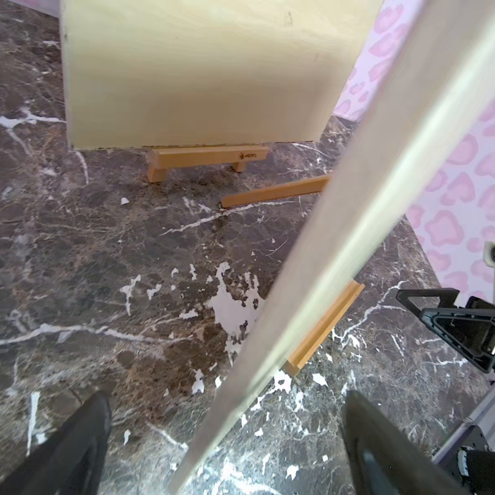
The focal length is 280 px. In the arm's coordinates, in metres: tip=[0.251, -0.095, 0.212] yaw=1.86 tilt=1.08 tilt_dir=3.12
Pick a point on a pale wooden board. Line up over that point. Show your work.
Pale wooden board: at (183, 73)
Spot straight below the gripper: (225, 403)
Error right in the image ≈ -0.010 m
Error up in the image ≈ 0.289 m
Image right, in the arm's axes = (cos(yaw), sin(yaw)) = (cos(1.86), sin(1.86)) = (-0.285, 0.958)
Image up, in the arm's axes = (-sin(yaw), cos(yaw)) = (-0.958, -0.285)
Move = error right * image right + error up * image up = -0.010 * (-0.285, 0.958) + 0.289 * (-0.958, -0.285) = (-0.274, -0.092) m
Goal = tip + move = (0.251, -0.095) + (-0.274, -0.092) = (-0.023, -0.187) m
Length of the move = sqrt((-0.274)^2 + (-0.092)^2) = 0.289 m
Already lined up (within 0.02 m)? 0.289 >= 0.02, so no
